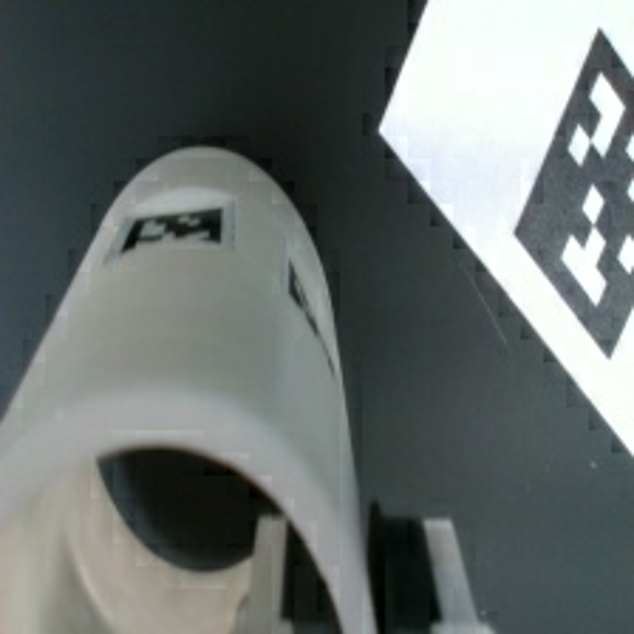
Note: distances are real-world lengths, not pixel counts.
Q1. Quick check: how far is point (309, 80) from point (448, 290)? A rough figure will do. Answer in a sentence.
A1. A straight line from point (309, 80) to point (448, 290) would be 64 millimeters long.

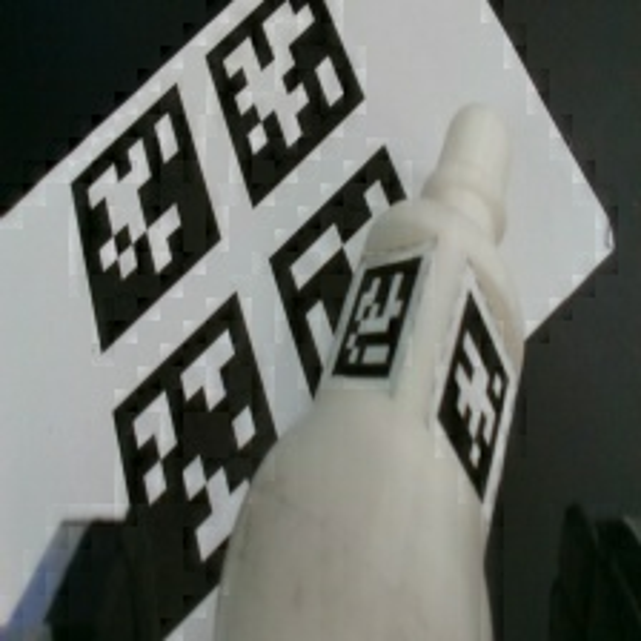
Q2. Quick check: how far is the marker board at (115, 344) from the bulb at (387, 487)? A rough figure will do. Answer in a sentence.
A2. A straight line from the marker board at (115, 344) to the bulb at (387, 487) would be 117 millimeters long.

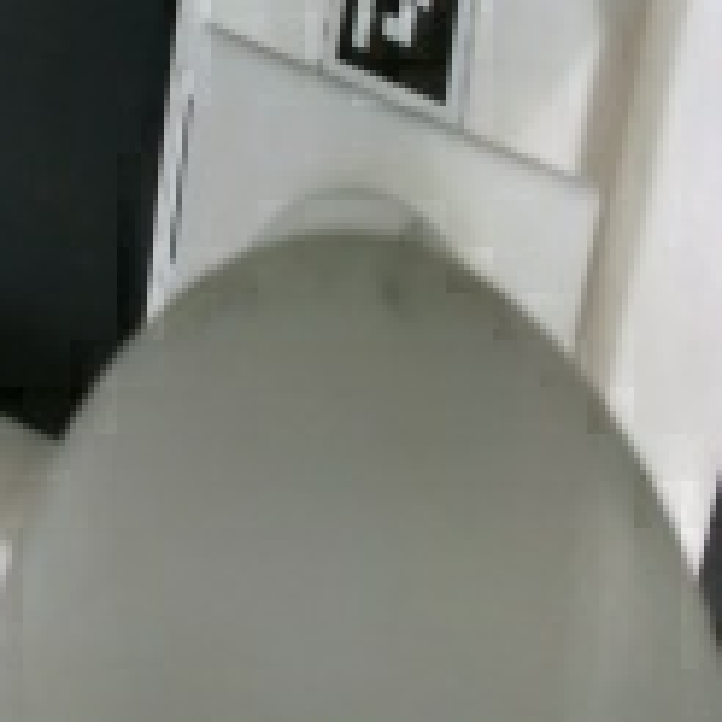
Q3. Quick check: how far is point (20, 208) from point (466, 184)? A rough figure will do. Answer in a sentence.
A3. A straight line from point (20, 208) to point (466, 184) would be 112 millimeters long.

